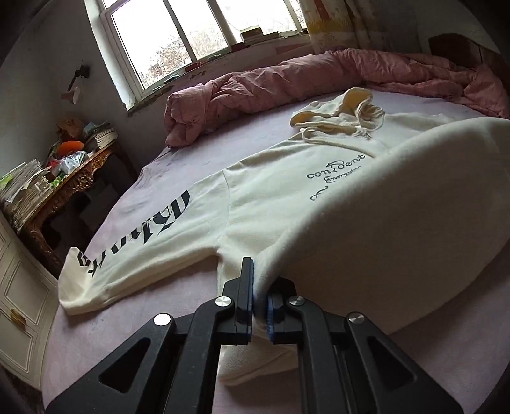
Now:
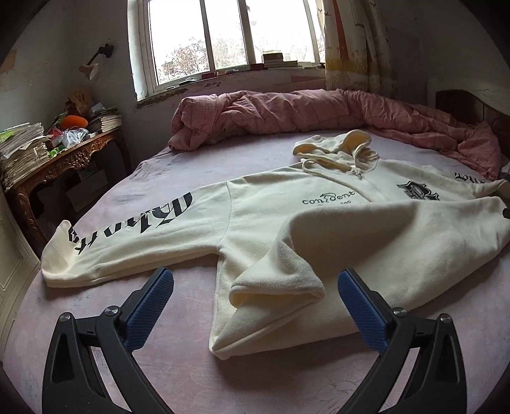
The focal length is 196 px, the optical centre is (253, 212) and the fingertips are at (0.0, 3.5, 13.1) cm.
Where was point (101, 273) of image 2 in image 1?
[110, 293]
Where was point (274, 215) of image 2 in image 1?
[276, 198]
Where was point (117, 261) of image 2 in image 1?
[123, 279]
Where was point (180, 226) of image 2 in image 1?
[179, 229]
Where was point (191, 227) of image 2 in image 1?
[189, 228]
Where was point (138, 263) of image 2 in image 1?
[143, 277]
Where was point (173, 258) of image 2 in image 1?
[174, 266]
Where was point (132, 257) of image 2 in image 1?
[136, 272]
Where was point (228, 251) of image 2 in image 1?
[226, 250]
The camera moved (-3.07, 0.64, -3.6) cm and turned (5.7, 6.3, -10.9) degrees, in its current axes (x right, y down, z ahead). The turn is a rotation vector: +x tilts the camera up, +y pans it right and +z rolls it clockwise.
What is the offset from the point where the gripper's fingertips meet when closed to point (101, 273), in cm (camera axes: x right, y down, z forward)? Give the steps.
Same point in image 1: (110, 293)
Lens distortion: too large to triangulate
Depth ≈ 22.0 cm
Right of the camera ≈ -23.1 cm
Down from the camera ≈ 9.2 cm
From the fingertips = (right, down, depth) - fingertips = (-23.1, 9.2, 22.0) - (0.0, 3.5, 13.1) = (-23.1, 5.7, 8.9) cm
Between the fingers? no
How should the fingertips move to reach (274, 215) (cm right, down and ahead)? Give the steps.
Same point in image 1: (276, 198)
Lens distortion: small
With the camera's turn undone = (276, 198) rotated by (-5.7, -6.3, 10.9) degrees = (255, 220)
Parallax in x = 255 - 274 = -19 px
Pixels from centre = 255 - 253 = 2 px
Depth = (focal length × move right - pixels from centre × move ahead) / parallax = (196 × (-3.07) - 2 × (-3.6)) / (-19) = (-601.72 - (-7.2)) / (-19) = -594.52 / (-19) = 31.3 cm
Right of the camera = (x - centre x) × depth / focal length = (274 - 253) × 31.3 / 196 = 3.4 cm
Down from the camera = (y - centre y) × depth / focal length = (215 - 212) × 31.3 / 196 = 0.5 cm
From the fingertips = (right, down, depth) - fingertips = (3.4, 0.5, 31.3) - (0.0, 3.5, 13.1) = (3.4, -3.0, 18.2) cm
Between the fingers? no
